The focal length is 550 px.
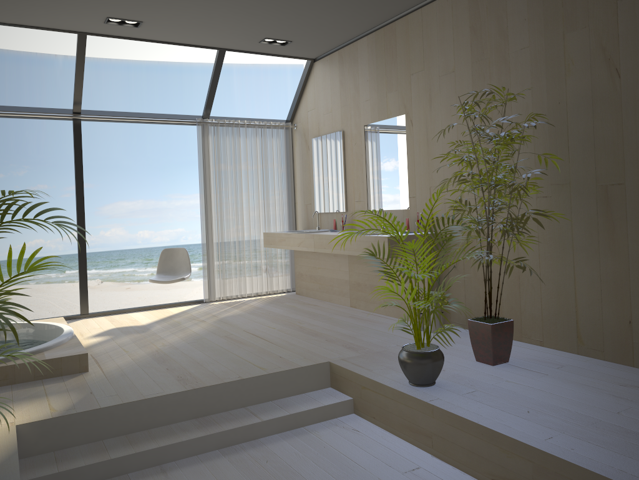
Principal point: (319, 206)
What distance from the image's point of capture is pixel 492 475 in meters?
2.47

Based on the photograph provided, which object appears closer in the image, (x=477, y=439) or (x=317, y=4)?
(x=477, y=439)

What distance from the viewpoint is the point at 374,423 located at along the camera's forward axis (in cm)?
325

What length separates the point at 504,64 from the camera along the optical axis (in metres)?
4.03

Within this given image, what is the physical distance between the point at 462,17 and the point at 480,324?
2409 mm

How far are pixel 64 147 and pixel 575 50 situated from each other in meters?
14.4

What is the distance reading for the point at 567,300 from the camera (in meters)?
3.65

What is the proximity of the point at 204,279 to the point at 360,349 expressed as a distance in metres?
2.80

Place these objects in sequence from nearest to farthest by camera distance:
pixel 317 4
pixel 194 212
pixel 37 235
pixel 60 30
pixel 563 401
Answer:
pixel 563 401
pixel 317 4
pixel 60 30
pixel 37 235
pixel 194 212

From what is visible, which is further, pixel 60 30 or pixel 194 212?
pixel 194 212

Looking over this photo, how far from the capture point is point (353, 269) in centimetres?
560

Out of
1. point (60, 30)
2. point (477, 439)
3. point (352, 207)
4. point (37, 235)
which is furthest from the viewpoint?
point (37, 235)

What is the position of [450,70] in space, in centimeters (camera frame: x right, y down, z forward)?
(107, -111, 451)

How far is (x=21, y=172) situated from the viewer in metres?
14.5

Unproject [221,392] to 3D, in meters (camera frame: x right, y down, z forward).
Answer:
(-0.58, 1.11, 3.30)

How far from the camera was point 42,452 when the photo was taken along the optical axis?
111 inches

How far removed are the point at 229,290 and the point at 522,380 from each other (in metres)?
3.94

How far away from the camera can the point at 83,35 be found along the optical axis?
17.0ft

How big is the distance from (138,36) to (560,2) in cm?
376

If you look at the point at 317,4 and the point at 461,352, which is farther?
the point at 317,4

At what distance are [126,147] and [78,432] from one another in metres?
13.8

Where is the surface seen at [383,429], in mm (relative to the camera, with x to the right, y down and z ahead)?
(367, 1278, 3172)

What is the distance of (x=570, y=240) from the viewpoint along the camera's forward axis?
361 cm
